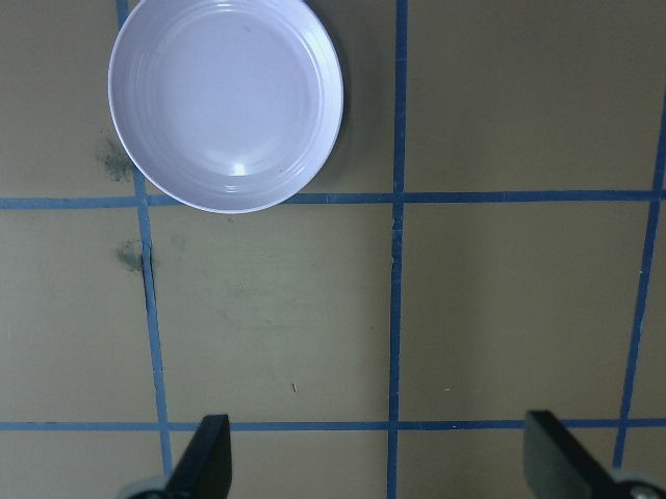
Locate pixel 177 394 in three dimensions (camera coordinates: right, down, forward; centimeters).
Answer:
(-16.5, 15.2, 49.3)

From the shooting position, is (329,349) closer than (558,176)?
No

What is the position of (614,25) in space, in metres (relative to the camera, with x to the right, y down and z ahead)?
(0.237, -0.191, 0.412)

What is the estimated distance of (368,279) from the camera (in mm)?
464

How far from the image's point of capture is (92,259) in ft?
1.514

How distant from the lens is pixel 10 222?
454 millimetres

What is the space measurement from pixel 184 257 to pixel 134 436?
0.205 meters

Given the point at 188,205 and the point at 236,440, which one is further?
the point at 236,440

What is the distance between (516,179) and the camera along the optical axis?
1.449ft

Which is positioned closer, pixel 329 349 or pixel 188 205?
pixel 188 205

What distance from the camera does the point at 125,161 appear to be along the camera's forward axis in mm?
440

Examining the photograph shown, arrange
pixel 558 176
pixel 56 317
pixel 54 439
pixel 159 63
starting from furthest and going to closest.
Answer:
pixel 54 439 > pixel 56 317 > pixel 558 176 > pixel 159 63

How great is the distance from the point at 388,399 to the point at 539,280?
0.627 ft

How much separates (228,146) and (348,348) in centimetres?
22.6

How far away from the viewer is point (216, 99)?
1.393 ft

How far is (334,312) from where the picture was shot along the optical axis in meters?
0.472

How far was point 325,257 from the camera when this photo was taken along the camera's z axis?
45.9 centimetres

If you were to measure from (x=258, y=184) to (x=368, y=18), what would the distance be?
0.172 meters

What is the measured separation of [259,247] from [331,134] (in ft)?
0.419

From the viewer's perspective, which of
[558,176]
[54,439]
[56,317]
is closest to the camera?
[558,176]

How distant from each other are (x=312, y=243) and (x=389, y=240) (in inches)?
2.87

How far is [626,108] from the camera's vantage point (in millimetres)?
427

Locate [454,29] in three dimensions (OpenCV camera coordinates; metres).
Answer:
(0.099, -0.187, 0.413)
